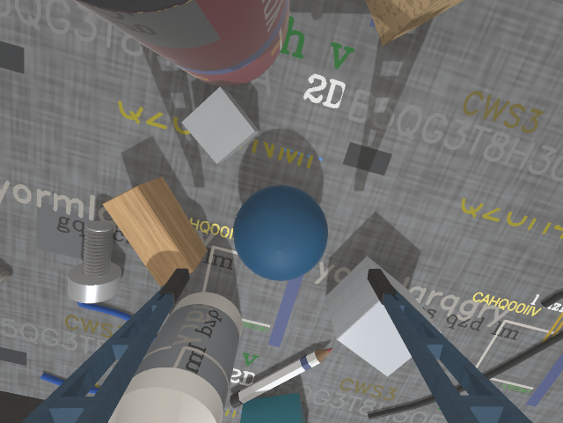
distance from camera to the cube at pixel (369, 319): 0.156 metres
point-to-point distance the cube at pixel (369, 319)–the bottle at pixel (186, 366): 0.106 metres
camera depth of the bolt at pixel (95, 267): 0.175 metres
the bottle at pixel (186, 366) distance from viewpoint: 0.141 metres
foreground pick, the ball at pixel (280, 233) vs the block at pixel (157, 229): the ball
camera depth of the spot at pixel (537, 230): 0.186 metres
